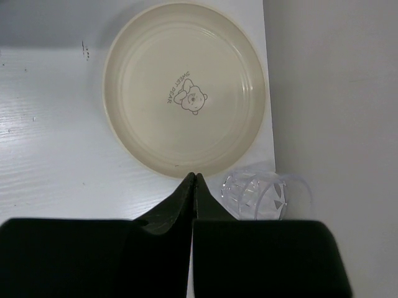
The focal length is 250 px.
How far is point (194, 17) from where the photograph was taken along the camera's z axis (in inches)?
10.94

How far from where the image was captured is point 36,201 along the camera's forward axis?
241 millimetres

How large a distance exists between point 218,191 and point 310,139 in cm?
14.7

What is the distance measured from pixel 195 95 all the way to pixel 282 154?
0.549ft

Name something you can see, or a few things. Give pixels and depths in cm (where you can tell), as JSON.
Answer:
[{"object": "small clear plastic cup", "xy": [264, 196]}, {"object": "cream round plate", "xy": [185, 87], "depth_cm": 29.2}]

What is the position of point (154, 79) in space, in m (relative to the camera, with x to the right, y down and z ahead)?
(-0.057, -0.076, 0.276)

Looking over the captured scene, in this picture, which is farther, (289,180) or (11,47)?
(289,180)

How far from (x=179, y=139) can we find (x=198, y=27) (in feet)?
0.441

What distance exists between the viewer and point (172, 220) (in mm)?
79

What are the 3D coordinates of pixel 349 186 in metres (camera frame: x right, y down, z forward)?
(0.178, 0.048, 0.296)

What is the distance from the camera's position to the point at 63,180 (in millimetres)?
249

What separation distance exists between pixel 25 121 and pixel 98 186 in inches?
3.67

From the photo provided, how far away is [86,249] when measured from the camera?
32 millimetres

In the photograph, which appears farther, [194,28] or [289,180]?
[289,180]

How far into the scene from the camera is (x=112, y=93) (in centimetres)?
25.6

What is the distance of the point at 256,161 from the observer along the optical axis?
351 millimetres

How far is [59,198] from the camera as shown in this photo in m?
0.250

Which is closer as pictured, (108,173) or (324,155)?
(108,173)
